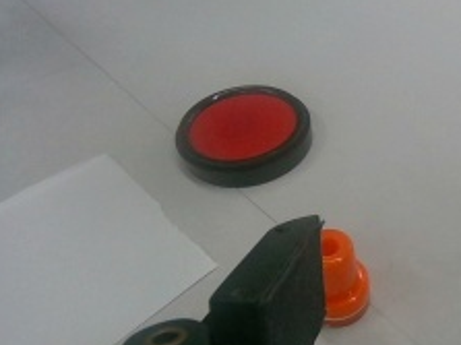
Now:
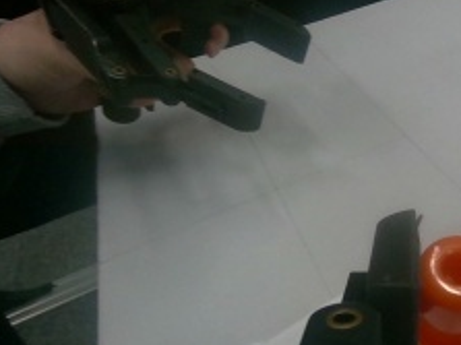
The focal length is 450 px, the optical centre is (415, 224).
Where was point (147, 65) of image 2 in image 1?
out of view
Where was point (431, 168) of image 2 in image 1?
[111, 85]
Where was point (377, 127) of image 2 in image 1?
[56, 50]
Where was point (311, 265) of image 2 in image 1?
out of view
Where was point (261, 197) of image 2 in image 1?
out of view
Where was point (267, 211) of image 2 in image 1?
out of view
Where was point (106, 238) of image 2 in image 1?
out of view
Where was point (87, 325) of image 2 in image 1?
out of view
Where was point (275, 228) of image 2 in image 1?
out of view
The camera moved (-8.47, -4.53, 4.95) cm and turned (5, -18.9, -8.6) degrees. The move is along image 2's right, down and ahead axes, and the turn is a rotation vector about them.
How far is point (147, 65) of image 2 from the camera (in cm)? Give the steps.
In image 1: out of view, so can't triangulate
Estimated depth ≈ 22.1 cm
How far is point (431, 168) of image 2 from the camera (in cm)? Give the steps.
In image 1: (111, 85)
Lens distortion: small
Corrected for the turn = (111, 85) rotated by (-5, 18.9, 8.6) degrees = (314, 116)
Shift in x = 314 - 431 = -117 px
Pixels from centre = 314 - 415 = -101 px
Depth = (focal length × move right - pixels from centre × move ahead) / shift = (450 × (-8.47) - (-101) × 4.95) / (-117) = (-3811.5 - (-499.95)) / (-117) = -3311.55 / (-117) = 28.3 cm
